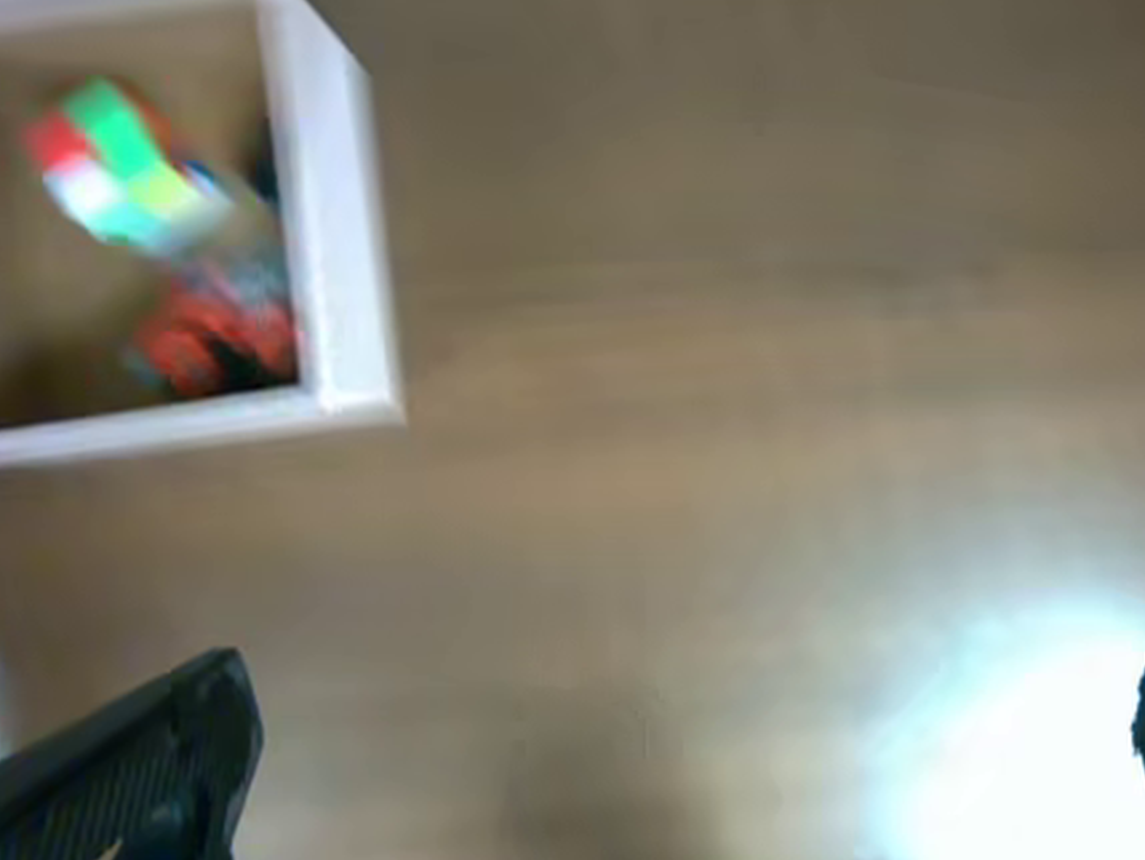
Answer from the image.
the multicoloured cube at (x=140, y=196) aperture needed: 59 millimeters
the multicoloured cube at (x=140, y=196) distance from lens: 410 millimeters
